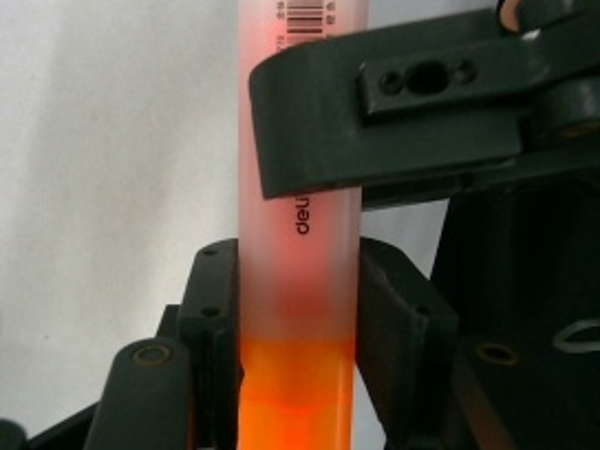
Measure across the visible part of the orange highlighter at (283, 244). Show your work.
Physical size ≈ 2.0 cm
Endpoints: (239, 244), (358, 244)
Apparent size = 358 − 239 = 119 px
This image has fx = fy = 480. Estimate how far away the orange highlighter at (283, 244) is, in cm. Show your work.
Distance = focal length × physical size / apparent size = 480 × 2.0 / 119 = 8.1 cm
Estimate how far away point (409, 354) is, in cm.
7.0
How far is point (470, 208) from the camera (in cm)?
20.1
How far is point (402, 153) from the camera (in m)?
0.061
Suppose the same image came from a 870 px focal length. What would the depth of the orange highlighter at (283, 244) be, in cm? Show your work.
Distance = focal length × physical size / apparent size = 870 × 2.0 / 119 = 14.6 cm
